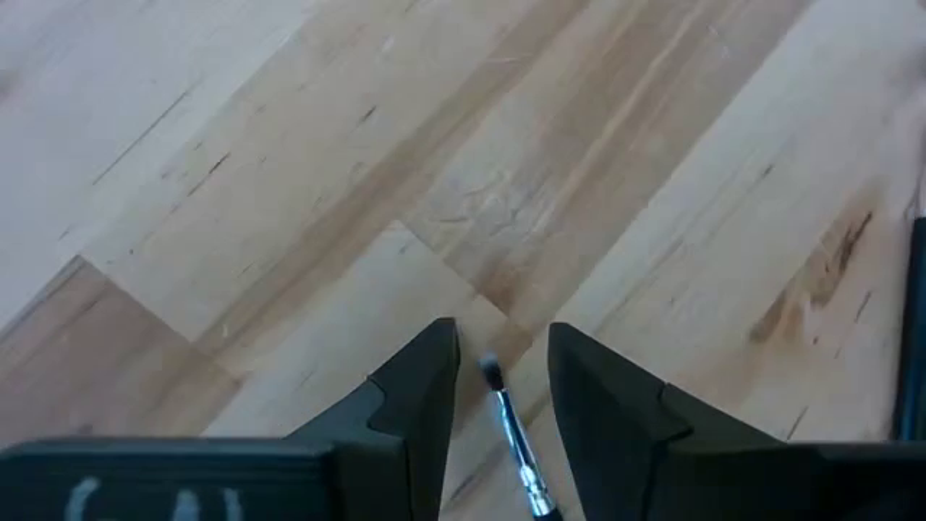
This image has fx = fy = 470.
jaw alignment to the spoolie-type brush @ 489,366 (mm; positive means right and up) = (-5, -1)
